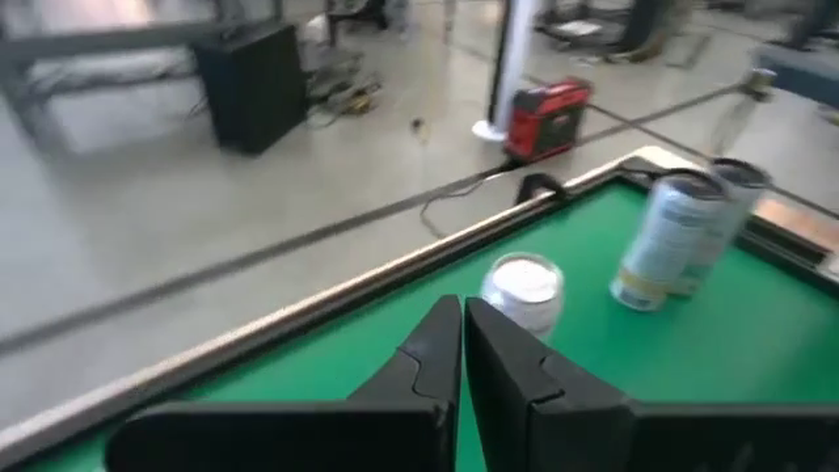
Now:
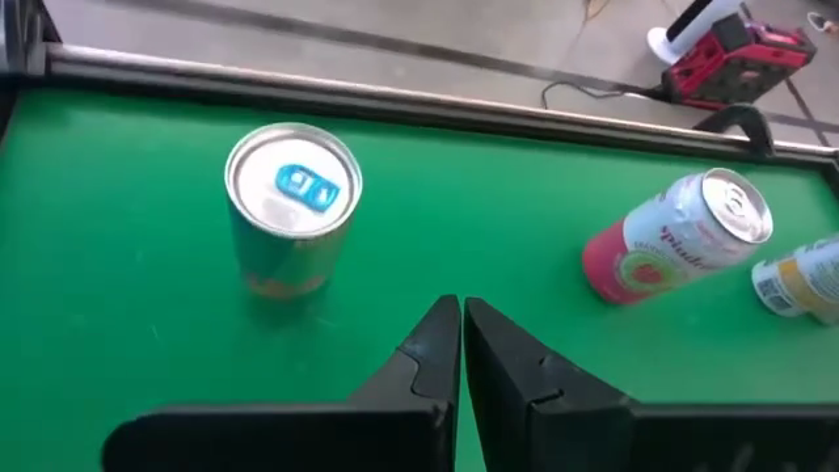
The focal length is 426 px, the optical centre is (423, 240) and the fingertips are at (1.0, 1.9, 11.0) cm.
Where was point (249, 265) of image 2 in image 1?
out of view
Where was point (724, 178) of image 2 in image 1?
[513, 260]
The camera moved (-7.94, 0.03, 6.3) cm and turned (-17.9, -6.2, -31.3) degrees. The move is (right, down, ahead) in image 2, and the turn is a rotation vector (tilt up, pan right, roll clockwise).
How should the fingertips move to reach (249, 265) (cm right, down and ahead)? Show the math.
Same point in image 1: out of view, so can't triangulate
Estimated depth ≈ 18.8 cm
Right of the camera = (x − centre x) × depth / focal length = (249 − 423) × 18.8 / 426 = -7.7 cm
Down from the camera = (y − centre y) × depth / focal length = (265 − 240) × 18.8 / 426 = 1.1 cm
Offset = (right, down, depth) − fingertips = (-7.7, 1.1, 18.8) − (1.0, 1.9, 11.0) = (-8.7, -0.8, 7.8) cm
Would closing now pinch that exact spot? no
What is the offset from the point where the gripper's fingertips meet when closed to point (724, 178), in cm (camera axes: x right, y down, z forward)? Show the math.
Same point in image 1: (513, 260)
Lens distortion: small
Corrected for the turn = (513, 260) rotated by (17.9, 6.2, 31.3) degrees = (574, 189)
Parallax in x = 574 − 724 = -150 px
Pixels from centre = 574 − 423 = 151 px
Depth = (focal length × move right − pixels from centre × move ahead) / parallax = (426 × (-7.94) − 151 × 6.3) / (-150) = (-3382.44 − 951.3) / (-150) = -4333.74 / (-150) = 28.9 cm
Right of the camera ≈ 20.7 cm
Down from the camera ≈ -4.2 cm
Offset = (right, down, depth) − fingertips = (20.7, -4.2, 28.9) − (1.0, 1.9, 11.0) = (19.7, -6.1, 17.9) cm
Would closing now pinch that exact spot? no
